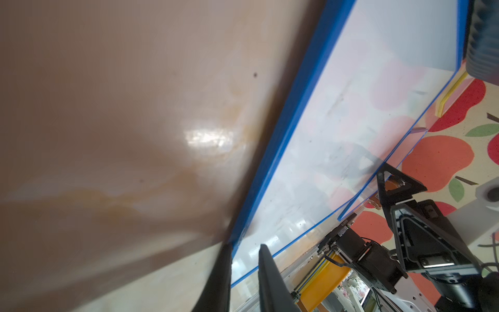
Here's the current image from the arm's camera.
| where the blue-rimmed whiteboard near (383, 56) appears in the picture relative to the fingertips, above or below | above |
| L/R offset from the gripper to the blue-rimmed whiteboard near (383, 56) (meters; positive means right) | +0.058 |
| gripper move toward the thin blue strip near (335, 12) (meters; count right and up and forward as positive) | +0.023, +0.098, -0.006 |
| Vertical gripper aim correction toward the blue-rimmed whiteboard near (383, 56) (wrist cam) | up |
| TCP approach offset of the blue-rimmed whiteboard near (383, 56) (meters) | 0.021 |
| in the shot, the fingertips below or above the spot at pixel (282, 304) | above |
